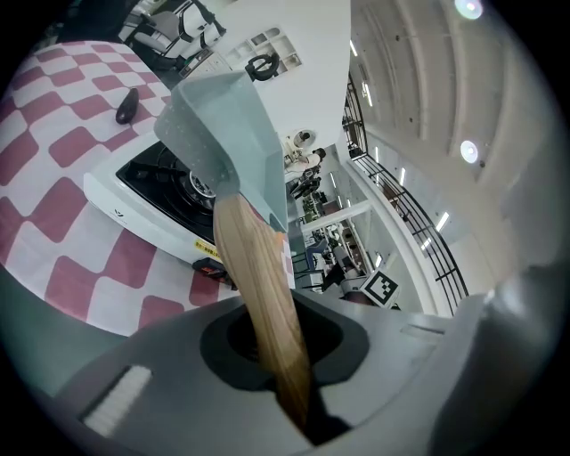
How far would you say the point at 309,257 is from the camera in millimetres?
2451

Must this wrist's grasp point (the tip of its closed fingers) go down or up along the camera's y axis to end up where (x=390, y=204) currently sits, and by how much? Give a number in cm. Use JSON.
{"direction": "up", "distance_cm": 71.0}

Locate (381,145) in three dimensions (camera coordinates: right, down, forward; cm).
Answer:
(581.4, -474.9, 608.5)

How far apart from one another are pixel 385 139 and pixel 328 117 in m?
4.804

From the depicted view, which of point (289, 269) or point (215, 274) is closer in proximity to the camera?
point (215, 274)

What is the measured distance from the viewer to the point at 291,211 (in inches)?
177.93

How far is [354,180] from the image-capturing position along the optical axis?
4518 millimetres

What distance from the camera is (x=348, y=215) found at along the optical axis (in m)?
3.924

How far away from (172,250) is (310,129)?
373.7cm

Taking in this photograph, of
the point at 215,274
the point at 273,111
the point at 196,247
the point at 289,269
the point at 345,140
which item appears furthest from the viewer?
the point at 345,140

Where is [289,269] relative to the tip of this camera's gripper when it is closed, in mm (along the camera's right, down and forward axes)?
(26, 156, 528)

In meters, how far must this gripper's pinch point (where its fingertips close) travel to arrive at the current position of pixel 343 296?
0.233

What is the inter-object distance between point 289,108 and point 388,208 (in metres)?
3.692

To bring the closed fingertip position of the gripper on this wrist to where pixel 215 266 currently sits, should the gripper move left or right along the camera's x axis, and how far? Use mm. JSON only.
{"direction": "left", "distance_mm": 112}

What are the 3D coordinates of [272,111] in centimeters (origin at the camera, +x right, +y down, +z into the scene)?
(-20.1, -254.9, 243.8)

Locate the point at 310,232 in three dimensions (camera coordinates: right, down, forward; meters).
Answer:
(0.956, 0.211, 4.481)

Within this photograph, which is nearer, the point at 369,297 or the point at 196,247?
the point at 196,247

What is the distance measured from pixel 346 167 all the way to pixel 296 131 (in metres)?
3.144

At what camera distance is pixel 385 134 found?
16.295ft

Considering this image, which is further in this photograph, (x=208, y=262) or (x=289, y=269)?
(x=289, y=269)

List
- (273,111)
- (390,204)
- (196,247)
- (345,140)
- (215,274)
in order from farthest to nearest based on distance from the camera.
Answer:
(345,140)
(390,204)
(273,111)
(215,274)
(196,247)

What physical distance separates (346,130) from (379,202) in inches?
127.45

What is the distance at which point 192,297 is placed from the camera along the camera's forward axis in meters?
0.198

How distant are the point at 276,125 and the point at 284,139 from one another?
1.272ft

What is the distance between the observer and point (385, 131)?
16.488ft

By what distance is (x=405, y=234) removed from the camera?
8.885 ft

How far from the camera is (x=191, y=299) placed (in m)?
0.193
